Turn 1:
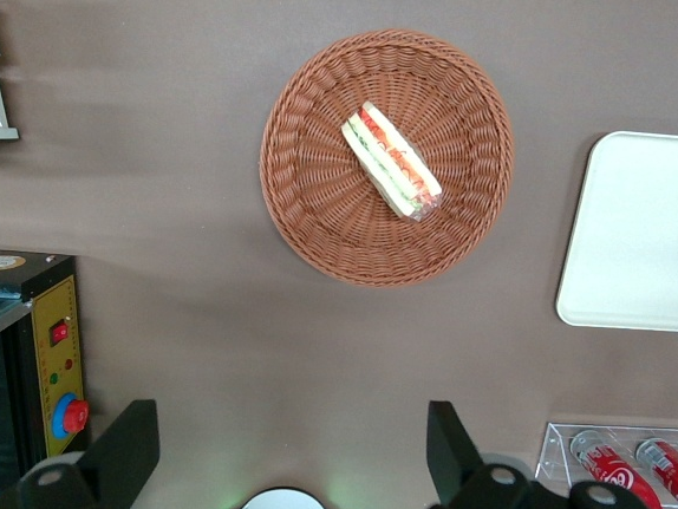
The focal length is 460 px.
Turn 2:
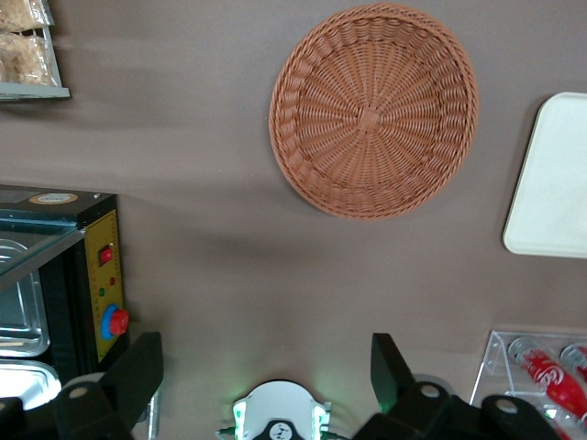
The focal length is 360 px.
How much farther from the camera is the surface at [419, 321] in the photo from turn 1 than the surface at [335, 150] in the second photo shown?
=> 9.3cm.
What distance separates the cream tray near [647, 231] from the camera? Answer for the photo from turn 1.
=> Around 62.3cm.
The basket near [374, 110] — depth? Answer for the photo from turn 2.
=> Around 53.9cm.
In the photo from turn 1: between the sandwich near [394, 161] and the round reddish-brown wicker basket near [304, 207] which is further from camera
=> The round reddish-brown wicker basket.
